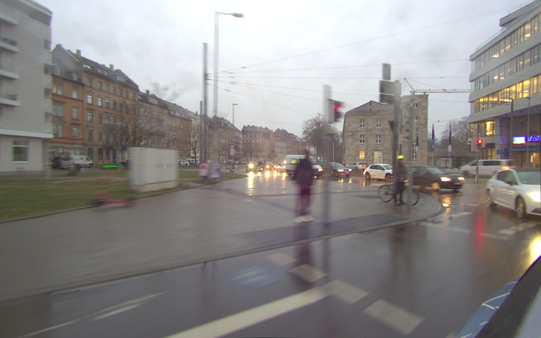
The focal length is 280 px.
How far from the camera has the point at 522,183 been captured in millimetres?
8524

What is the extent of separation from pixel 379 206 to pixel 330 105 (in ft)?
14.8

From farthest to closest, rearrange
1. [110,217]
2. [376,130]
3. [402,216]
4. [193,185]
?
[376,130] > [193,185] > [402,216] > [110,217]

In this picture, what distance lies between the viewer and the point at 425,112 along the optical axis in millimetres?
60429

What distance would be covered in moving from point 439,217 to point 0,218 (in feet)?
36.7

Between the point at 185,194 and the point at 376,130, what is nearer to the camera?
the point at 185,194

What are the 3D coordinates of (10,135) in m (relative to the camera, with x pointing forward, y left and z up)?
(30.02, 27.48, 3.15)

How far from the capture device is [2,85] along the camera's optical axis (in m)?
28.8

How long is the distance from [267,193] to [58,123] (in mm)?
54100

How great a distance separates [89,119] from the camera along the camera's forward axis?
187 ft

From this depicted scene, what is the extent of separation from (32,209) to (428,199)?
13868mm

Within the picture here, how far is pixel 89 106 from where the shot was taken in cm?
5659

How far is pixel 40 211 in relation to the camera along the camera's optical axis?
7084 mm

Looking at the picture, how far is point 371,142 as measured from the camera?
6534 centimetres

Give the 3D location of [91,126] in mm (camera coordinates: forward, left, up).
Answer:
(56951, 35757, 7775)

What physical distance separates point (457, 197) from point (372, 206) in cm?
627

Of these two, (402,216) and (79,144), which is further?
(79,144)

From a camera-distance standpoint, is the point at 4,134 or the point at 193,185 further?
the point at 4,134

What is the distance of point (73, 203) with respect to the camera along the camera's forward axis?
27.7ft

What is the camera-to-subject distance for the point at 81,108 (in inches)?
2162

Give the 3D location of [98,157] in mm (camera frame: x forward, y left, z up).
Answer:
(59439, 35864, 1633)

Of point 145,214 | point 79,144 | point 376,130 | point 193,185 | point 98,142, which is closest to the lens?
point 145,214

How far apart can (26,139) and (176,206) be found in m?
33.7
